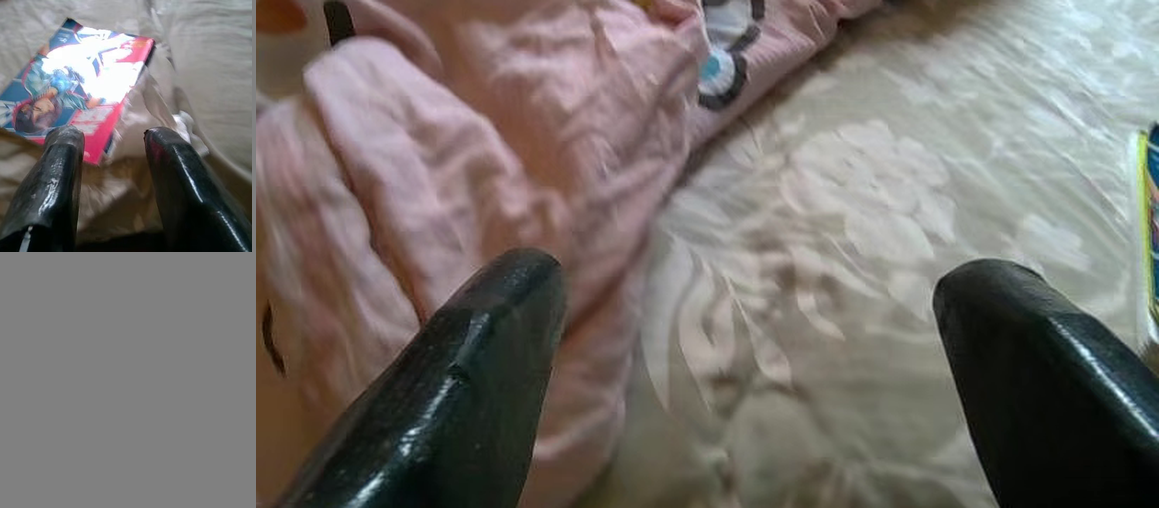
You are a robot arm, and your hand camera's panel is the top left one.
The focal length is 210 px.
In this image, the depth of pixel <11, 174> is roughly 188 millimetres.
In this image, the depth of the book at <75, 84> is roughly 224 millimetres.
In this image, the depth of pixel <133, 94> is roughly 172 millimetres.
In this image, the depth of pixel <151, 222> is roughly 208 millimetres.
